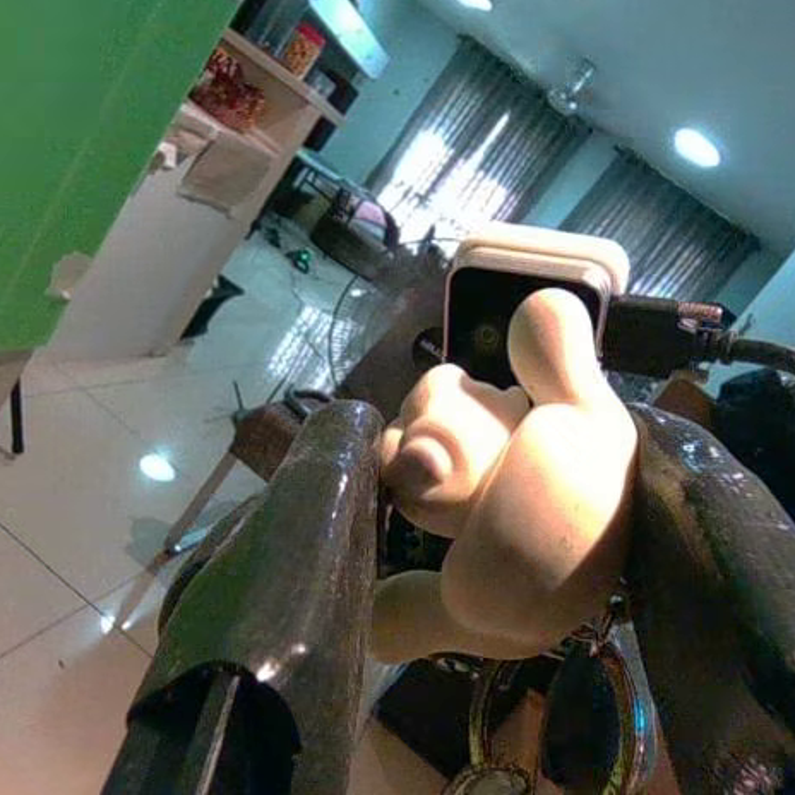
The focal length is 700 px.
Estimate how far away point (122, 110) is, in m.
0.496
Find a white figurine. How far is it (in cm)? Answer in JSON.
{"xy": [525, 485], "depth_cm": 8.5}
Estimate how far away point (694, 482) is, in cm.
7.5
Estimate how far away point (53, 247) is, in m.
0.529
